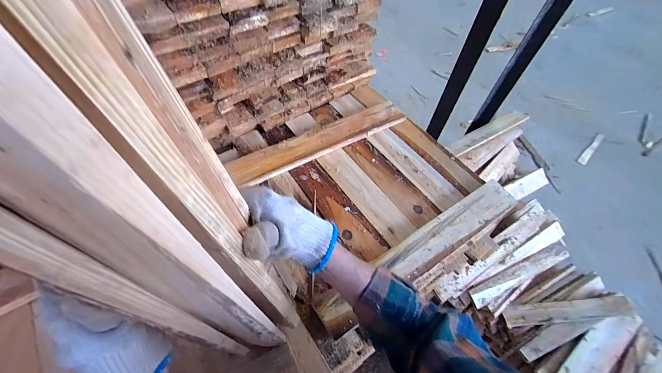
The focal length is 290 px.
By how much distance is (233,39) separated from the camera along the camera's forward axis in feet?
1.748

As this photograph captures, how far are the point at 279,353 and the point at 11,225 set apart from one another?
394 millimetres

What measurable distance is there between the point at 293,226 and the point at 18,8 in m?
0.239

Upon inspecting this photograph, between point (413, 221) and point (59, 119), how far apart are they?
57.9 centimetres

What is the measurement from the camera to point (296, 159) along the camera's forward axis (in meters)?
0.662

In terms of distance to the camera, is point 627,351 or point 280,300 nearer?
point 280,300

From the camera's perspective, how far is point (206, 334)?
12.58 inches

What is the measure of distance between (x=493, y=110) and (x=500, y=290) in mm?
735

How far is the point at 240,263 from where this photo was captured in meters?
0.250

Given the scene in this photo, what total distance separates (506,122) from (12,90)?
1458 millimetres

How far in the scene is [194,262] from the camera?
0.591ft

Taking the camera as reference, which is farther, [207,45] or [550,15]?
[550,15]

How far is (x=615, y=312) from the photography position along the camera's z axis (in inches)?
47.19

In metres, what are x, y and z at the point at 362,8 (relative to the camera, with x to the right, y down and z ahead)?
(0.070, -0.398, 0.646)

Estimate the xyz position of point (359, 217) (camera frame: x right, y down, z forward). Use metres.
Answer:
(0.059, 0.064, 0.604)

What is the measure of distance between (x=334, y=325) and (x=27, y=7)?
479 millimetres

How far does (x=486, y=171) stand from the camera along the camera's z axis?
1177 millimetres

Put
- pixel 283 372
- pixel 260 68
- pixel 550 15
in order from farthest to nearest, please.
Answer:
pixel 550 15
pixel 260 68
pixel 283 372

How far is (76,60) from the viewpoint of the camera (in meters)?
0.107

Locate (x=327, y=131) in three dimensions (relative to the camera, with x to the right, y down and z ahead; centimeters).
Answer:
(-0.9, -13.7, 71.6)

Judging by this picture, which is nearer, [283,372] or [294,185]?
[283,372]

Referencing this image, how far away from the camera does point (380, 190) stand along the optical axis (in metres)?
0.643

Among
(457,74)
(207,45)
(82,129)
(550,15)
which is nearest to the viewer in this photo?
(82,129)
